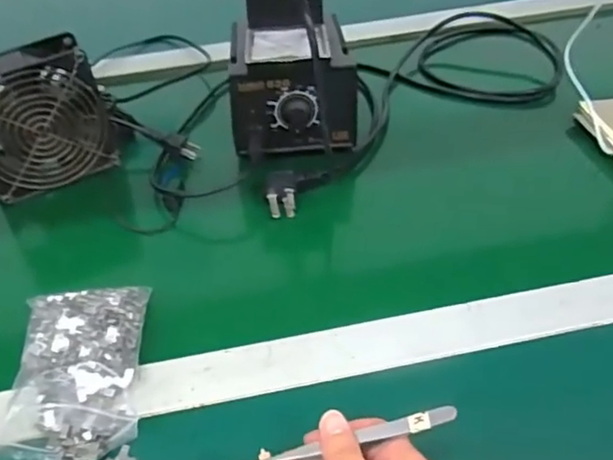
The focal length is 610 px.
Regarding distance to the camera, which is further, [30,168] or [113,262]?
[113,262]

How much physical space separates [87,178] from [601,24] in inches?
26.20

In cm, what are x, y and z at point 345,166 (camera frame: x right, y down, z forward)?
(3.6, -6.1, 60.1)

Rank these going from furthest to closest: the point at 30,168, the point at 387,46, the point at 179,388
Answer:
1. the point at 387,46
2. the point at 30,168
3. the point at 179,388

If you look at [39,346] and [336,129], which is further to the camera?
[336,129]

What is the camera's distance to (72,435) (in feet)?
1.228

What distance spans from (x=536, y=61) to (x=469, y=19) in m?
0.101

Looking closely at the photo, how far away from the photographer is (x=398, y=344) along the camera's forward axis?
1.406 feet

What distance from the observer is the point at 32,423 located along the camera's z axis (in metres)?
0.384

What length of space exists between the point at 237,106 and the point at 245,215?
0.118m

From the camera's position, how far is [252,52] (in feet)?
1.747

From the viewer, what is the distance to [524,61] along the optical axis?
0.731m

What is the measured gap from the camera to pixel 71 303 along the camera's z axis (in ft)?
1.415

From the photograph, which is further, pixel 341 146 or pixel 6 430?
pixel 341 146

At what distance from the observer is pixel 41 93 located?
522 millimetres

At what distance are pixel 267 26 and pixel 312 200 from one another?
16.5cm

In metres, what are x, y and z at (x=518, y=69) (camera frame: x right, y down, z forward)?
(0.240, -0.181, 0.725)

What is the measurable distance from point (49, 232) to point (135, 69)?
0.250m

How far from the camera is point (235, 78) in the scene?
549 millimetres

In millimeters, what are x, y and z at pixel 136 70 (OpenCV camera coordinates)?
(-208, -194, 745)

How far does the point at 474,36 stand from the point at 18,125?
52.8 cm

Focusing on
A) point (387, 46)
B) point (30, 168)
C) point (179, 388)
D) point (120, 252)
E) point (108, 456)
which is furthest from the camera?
point (387, 46)

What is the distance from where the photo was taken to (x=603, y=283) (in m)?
0.471
